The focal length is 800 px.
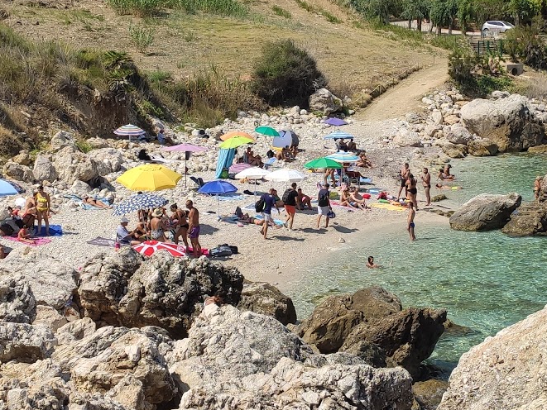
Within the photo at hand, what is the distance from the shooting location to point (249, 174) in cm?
2128

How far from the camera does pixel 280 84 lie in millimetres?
32667

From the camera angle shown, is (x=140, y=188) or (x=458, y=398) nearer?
(x=458, y=398)

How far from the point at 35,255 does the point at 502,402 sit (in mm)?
10801

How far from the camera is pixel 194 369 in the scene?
6.89 metres

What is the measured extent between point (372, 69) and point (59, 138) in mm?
18027

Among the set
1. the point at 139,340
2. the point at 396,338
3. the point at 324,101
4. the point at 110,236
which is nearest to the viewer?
the point at 139,340

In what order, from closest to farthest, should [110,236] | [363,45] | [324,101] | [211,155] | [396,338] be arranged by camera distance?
[396,338] < [110,236] < [211,155] < [324,101] < [363,45]

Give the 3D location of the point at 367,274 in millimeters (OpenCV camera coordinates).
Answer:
(2001, 1460, 17064)

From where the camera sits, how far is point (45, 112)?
2418cm

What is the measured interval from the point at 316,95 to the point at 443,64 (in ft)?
26.1

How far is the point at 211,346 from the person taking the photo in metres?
7.42

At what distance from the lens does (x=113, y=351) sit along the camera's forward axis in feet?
21.4

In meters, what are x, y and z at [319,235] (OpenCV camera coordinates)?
(1.14, 0.74, 19.76)

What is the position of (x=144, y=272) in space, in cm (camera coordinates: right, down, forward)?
(-174, 90, 1119)

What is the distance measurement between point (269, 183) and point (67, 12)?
1594 cm

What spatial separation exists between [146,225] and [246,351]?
10.0 m

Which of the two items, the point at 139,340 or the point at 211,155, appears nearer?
the point at 139,340

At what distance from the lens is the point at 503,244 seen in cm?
1876

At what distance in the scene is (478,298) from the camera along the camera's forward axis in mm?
15451

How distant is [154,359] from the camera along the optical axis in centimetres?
638

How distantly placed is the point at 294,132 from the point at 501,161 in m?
7.48

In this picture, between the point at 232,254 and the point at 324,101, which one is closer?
the point at 232,254
